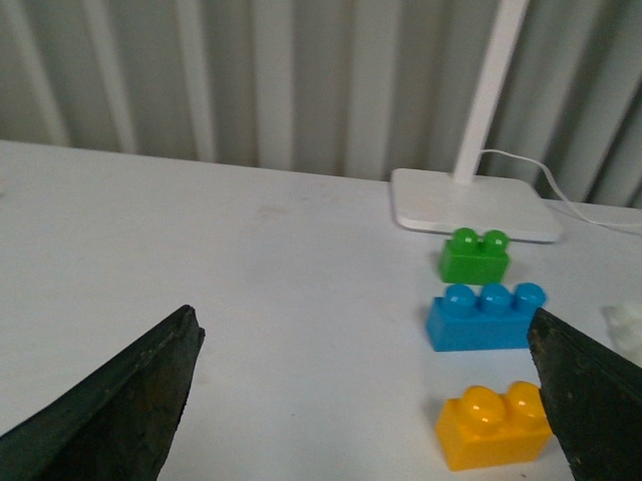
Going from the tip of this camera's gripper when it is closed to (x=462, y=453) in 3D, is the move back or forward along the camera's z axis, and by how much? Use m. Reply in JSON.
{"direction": "forward", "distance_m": 0.146}

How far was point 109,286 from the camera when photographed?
0.399 m

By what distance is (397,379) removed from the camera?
0.324m

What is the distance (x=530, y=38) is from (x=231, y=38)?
43.0 cm

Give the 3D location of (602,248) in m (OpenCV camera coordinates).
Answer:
(0.361, 0.002, 0.508)

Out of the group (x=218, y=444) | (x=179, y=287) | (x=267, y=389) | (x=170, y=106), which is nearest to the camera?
(x=218, y=444)

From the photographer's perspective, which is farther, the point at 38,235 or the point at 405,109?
the point at 405,109

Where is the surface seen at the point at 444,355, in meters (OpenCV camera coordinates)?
(0.108, 0.095, 0.347)

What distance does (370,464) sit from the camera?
26.5 centimetres

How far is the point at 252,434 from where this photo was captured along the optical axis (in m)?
0.279

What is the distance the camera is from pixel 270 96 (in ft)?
2.053

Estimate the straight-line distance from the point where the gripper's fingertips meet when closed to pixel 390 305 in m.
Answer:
0.304

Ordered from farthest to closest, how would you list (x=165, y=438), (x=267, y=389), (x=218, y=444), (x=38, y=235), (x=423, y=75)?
1. (x=423, y=75)
2. (x=38, y=235)
3. (x=267, y=389)
4. (x=218, y=444)
5. (x=165, y=438)

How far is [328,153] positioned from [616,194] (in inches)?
18.07

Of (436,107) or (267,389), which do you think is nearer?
(267,389)

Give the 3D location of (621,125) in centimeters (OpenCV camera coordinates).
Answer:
(44.3, -17.8, 58.4)

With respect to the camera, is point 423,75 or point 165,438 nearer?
point 165,438

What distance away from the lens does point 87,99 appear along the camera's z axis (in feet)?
2.224

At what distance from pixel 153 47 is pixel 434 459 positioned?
2.176 ft

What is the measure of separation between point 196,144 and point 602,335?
2.075 ft

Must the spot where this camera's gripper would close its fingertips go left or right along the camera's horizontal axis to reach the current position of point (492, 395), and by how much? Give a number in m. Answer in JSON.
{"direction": "right", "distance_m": 0.096}

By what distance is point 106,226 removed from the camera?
1.590ft

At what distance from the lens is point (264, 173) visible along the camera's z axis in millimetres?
640

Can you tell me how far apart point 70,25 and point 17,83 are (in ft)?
0.467

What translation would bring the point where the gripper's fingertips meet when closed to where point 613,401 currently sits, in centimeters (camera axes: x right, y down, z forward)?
(4.3, 1.0, -2.9)

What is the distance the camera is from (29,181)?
57.1 cm

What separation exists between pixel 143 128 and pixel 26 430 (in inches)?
28.07
